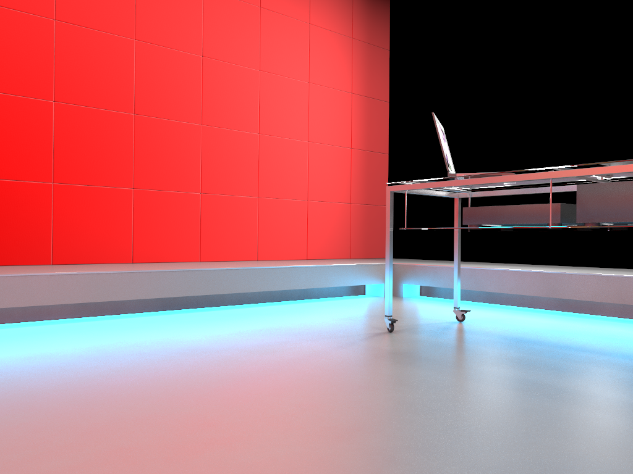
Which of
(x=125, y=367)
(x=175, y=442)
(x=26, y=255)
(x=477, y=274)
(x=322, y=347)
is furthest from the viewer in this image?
(x=477, y=274)

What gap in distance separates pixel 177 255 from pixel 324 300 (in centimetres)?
109

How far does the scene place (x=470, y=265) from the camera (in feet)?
13.0

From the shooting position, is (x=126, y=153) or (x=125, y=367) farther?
(x=126, y=153)

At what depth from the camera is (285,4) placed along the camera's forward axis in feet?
14.7

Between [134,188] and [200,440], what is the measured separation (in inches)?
111

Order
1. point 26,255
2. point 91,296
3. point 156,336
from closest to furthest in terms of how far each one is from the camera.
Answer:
point 156,336 < point 91,296 < point 26,255

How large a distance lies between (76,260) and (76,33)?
1.42 meters

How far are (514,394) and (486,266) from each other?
2.38 meters

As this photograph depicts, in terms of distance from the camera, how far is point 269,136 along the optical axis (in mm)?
4376

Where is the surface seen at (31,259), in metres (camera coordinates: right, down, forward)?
(-1.70, 0.13, 3.27)

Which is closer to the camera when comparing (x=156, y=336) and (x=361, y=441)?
(x=361, y=441)

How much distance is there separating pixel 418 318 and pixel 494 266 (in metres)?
1.03

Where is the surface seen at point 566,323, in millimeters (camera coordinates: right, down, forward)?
(1309, 451, 2869)

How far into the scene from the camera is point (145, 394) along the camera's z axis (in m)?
1.49

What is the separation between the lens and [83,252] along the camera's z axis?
346cm

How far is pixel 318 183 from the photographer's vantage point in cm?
470

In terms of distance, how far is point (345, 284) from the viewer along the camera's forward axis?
12.5 feet

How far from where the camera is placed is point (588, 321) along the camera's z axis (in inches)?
115

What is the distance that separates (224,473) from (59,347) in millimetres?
1367

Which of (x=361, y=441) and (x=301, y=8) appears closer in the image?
(x=361, y=441)

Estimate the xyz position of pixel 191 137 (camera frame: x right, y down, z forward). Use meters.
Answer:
(-0.90, -0.71, 3.94)

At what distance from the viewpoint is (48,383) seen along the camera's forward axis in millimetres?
1582
